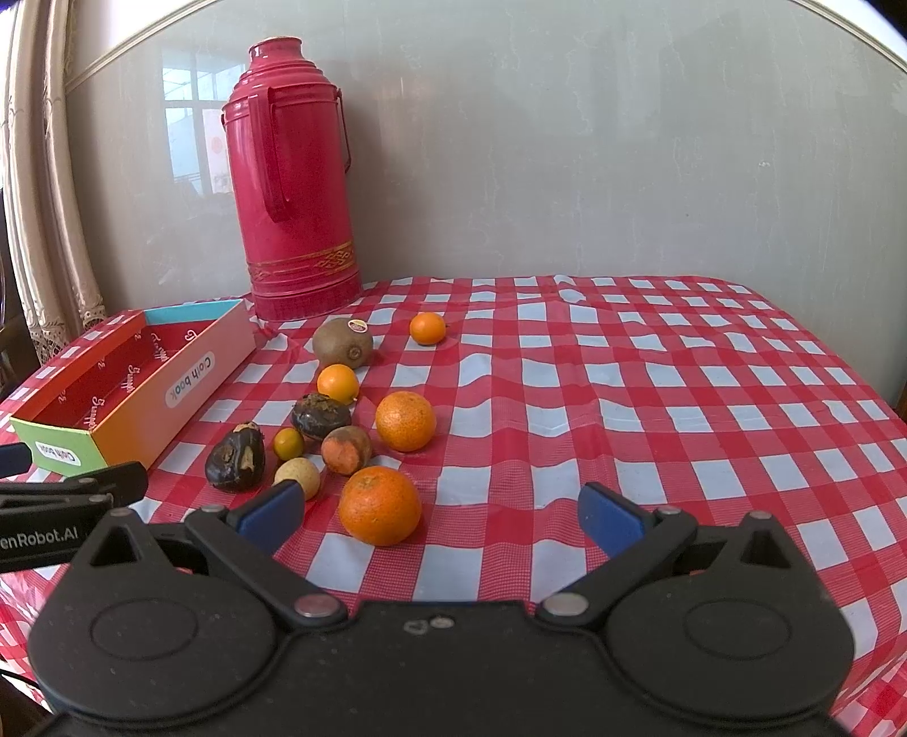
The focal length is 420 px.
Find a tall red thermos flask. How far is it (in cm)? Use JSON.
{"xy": [288, 149], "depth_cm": 40.4}
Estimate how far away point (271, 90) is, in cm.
34.8
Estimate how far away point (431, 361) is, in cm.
39.1
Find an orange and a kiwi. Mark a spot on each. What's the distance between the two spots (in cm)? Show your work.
Orange: pixel (379, 510), depth ≈ 20.0 cm
Kiwi: pixel (341, 341), depth ≈ 36.4 cm
Difference in the image plane ≈ 11.5 cm
Depth difference = 36.4 − 20.0 = 16.4 cm
Total distance = √(difference in the image plane² + depth difference²) = √(11.5² + 16.4²) = 20.0 cm
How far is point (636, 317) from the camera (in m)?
0.441
